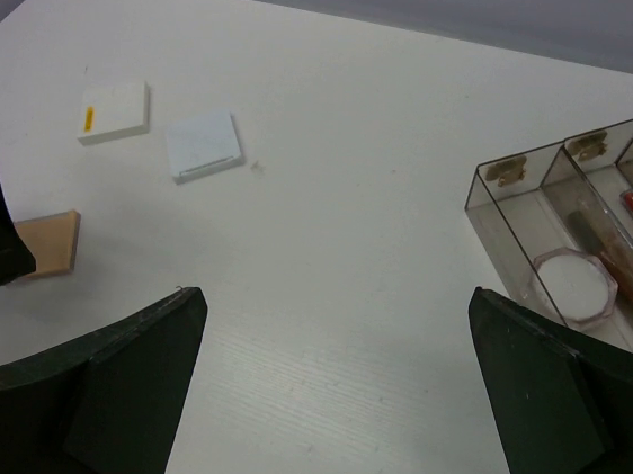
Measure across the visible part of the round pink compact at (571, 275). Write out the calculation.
Real size ≈ 6.3 cm
Edges: (554, 250), (602, 321)
Size in pixels = √((602 − 554)² + (321 − 250)²) = 86 px
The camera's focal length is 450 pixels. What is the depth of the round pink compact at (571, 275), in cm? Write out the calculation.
Distance = focal length × real size / size in pixels = 450 × 6.3 / 86 = 33.0 cm
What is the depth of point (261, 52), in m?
0.552
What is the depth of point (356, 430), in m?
0.331
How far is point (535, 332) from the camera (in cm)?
9.9
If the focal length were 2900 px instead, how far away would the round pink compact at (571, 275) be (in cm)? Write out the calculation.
Distance = focal length × real size / size in pixels = 2900 × 6.3 / 86 = 212.4 cm
